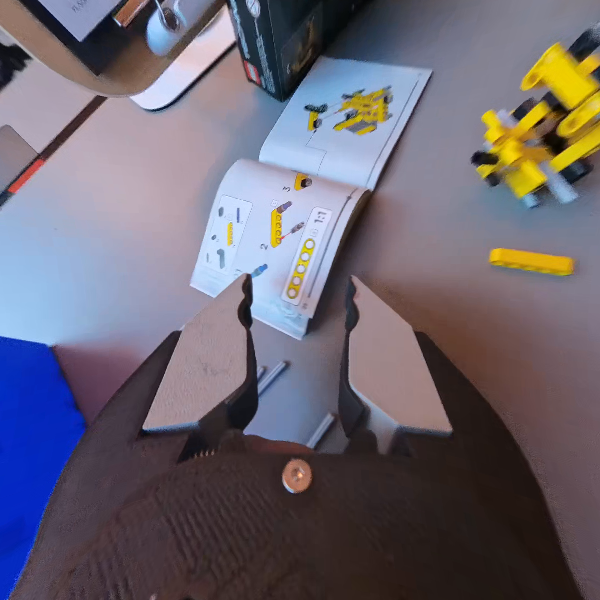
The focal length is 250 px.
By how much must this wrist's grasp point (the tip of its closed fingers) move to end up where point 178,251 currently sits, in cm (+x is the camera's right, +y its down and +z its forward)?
(-10.0, -2.6, 5.7)

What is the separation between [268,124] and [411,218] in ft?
0.50

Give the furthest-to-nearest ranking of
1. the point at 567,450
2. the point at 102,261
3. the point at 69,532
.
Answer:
the point at 102,261 → the point at 567,450 → the point at 69,532

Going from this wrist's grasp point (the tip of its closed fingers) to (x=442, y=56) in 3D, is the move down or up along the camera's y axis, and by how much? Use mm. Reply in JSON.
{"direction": "up", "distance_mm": 183}

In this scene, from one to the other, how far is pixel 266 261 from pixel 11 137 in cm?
38.6

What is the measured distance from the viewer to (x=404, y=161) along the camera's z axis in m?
0.19

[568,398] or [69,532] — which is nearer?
[69,532]

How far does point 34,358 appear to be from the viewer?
0.19 metres

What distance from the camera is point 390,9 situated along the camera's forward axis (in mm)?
229

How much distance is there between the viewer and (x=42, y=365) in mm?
190

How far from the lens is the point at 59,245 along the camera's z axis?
9.37 inches

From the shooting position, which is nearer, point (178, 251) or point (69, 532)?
point (69, 532)

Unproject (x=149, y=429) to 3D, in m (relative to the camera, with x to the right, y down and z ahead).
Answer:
(-0.037, 0.032, 0.062)

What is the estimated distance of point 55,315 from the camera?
0.716ft

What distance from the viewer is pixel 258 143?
221 millimetres

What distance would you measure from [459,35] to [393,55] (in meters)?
0.05

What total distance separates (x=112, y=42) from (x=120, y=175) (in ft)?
0.35

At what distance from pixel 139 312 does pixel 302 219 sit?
15.0cm

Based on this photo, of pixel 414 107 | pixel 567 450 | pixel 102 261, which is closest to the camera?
pixel 567 450

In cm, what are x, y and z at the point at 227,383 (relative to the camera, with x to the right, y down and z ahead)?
(-2.1, 2.4, 7.2)

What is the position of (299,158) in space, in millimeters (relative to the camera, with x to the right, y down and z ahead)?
(0, -114, 203)

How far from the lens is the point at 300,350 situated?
0.17 m

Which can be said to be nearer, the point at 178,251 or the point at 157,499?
the point at 157,499

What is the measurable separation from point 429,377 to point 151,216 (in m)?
0.25

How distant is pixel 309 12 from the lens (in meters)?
0.19

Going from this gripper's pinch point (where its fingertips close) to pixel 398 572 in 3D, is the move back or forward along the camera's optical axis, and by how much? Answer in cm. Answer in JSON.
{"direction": "back", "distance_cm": 11.3}

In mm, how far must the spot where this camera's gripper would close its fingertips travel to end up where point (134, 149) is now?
235
